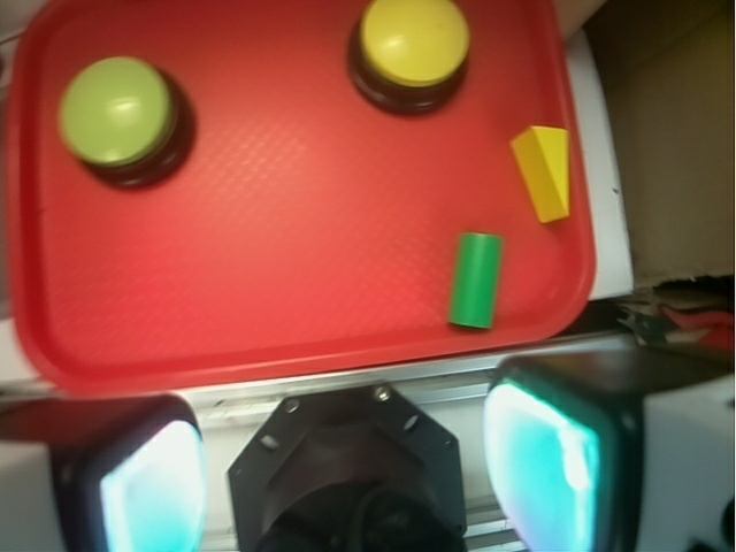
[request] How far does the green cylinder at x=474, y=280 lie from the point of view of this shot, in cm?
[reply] Depth: 25.8 centimeters.
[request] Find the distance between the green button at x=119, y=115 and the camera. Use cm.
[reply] Looks like 23.8 centimeters.
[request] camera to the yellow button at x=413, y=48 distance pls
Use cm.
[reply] Its depth is about 25.1 centimeters.
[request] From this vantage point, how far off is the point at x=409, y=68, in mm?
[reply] It's about 253 millimeters away.
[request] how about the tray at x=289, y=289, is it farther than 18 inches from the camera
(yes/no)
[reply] no
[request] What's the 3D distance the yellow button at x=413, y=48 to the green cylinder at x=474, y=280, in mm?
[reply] That's roughly 163 millimeters.
